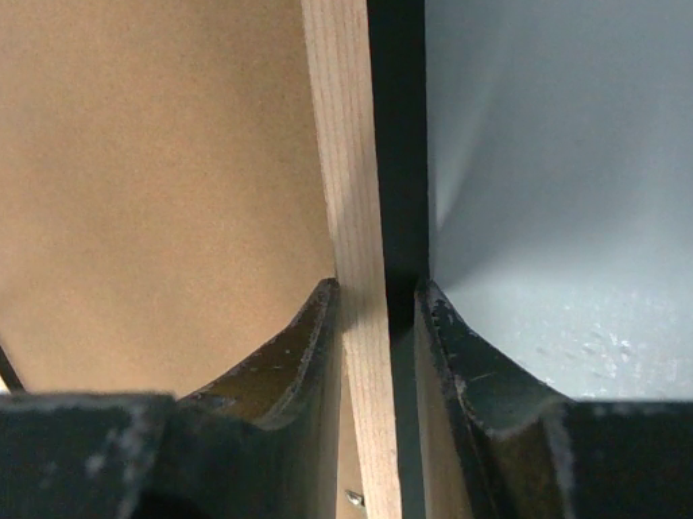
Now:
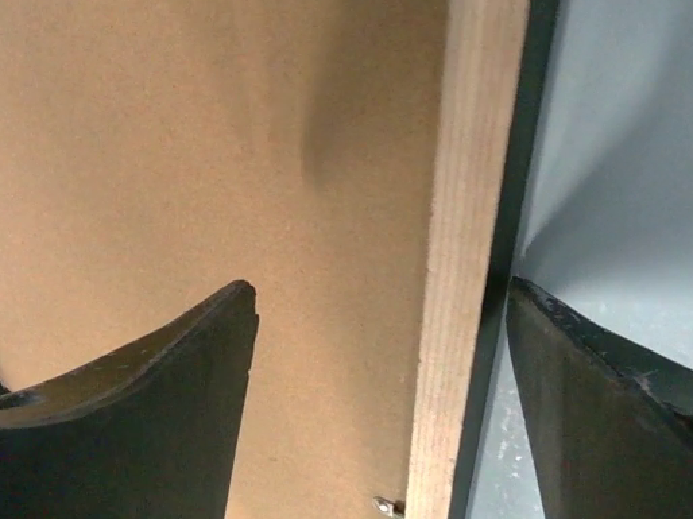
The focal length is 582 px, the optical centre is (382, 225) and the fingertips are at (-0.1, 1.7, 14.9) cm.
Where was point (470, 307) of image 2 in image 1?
[376, 295]
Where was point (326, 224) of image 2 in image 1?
[253, 222]
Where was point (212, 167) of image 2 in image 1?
[151, 174]
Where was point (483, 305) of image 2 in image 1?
[387, 293]
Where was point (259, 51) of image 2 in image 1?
[168, 57]
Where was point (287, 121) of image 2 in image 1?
[203, 124]
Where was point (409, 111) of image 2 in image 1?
[300, 105]
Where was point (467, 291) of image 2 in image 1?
[370, 278]
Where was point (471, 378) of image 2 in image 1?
[392, 368]
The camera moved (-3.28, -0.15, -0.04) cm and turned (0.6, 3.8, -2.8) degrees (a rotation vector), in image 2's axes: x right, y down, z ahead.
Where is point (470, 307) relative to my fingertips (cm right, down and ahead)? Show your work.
In image 1: (376, 295)
Lens distortion: small
Corrected for the turn = (376, 295) rotated by (-0.6, -3.8, 2.8) degrees = (334, 300)
Parallax in x = 334 - 470 = -136 px
Pixels from centre = 334 - 382 = -48 px
Depth = (focal length * move right - pixels from centre * move ahead) / parallax = (582 * (-3.28) - (-48) * (-0.04)) / (-136) = (-1908.96 - 1.92) / (-136) = -1910.88 / (-136) = 14.1 cm
Right of the camera = (x - centre x) * depth / focal length = (470 - 382) * 14.1 / 582 = 2.1 cm
Down from the camera = (y - centre y) * depth / focal length = (307 - 225) * 14.1 / 582 = 2.0 cm
Offset = (right, down, depth) - fingertips = (2.1, 2.0, 14.1) - (-0.1, 1.7, 14.9) = (2.2, 0.3, -0.8) cm
Between the fingers? maybe
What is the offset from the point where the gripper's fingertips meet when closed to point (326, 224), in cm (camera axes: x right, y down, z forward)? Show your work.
In image 1: (253, 222)
Lens distortion: small
Corrected for the turn = (253, 222) rotated by (-0.6, -3.8, 2.8) degrees = (212, 221)
Parallax in x = 212 - 326 = -114 px
Pixels from centre = 212 - 382 = -170 px
Depth = (focal length * move right - pixels from centre * move ahead) / parallax = (582 * (-3.28) - (-170) * (-0.04)) / (-114) = (-1908.96 - 6.8) / (-114) = -1915.76 / (-114) = 16.8 cm
Right of the camera = (x - centre x) * depth / focal length = (326 - 382) * 16.8 / 582 = -1.6 cm
Down from the camera = (y - centre y) * depth / focal length = (224 - 225) * 16.8 / 582 = 0.0 cm
Offset = (right, down, depth) - fingertips = (-1.6, 0.0, 16.8) - (-0.1, 1.7, 14.9) = (-1.5, -1.7, 1.9) cm
Between the fingers? no
